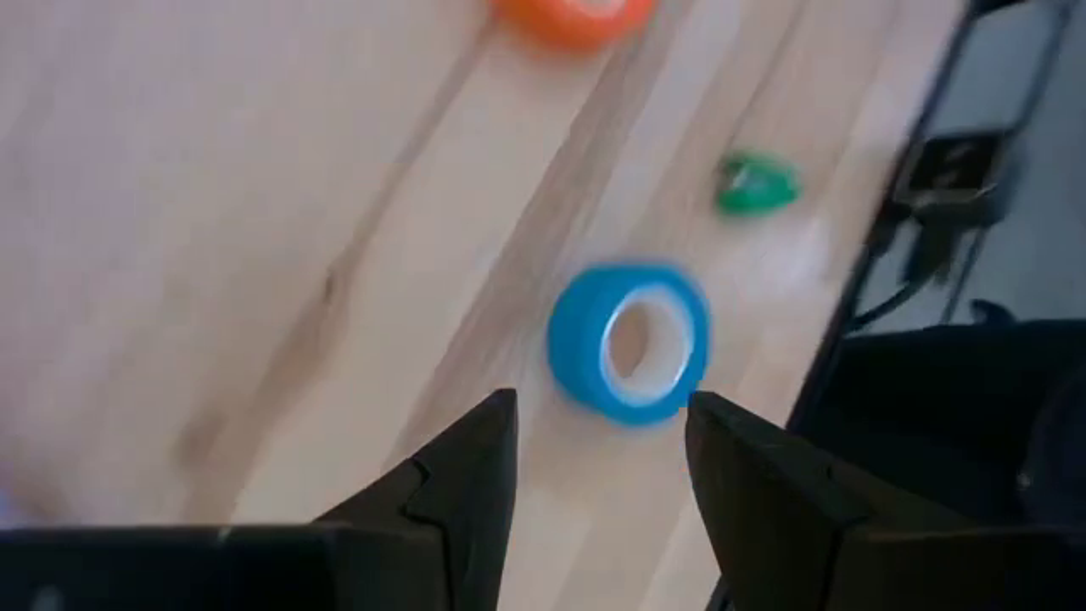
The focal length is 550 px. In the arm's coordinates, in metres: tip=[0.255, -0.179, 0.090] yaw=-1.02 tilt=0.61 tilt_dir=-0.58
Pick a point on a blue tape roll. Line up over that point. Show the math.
Blue tape roll: pixel (632, 341)
Spot straight below the gripper: (428, 342)
Offset right in the image ≈ 0.083 m
Offset up in the image ≈ -0.006 m
Image right, in the arm's axes = (cos(yaw), sin(yaw)) = (cos(-1.02), sin(-1.02)) = (0.523, -0.852)
Image up, in the arm's axes = (-sin(yaw), cos(yaw)) = (0.852, 0.523)
Move = offset right × image right + offset up × image up = 0.083 × (0.523, -0.852) + (-0.006) × (0.852, 0.523) = (0.038, -0.074) m
Target = tip + move = (0.255, -0.179) + (0.038, -0.074) = (0.293, -0.253) m
Distance to move = √(0.038² + (-0.074)²) = 0.083 m
Already lined up (within 0.02 m)? 0.083 ≥ 0.02, so no
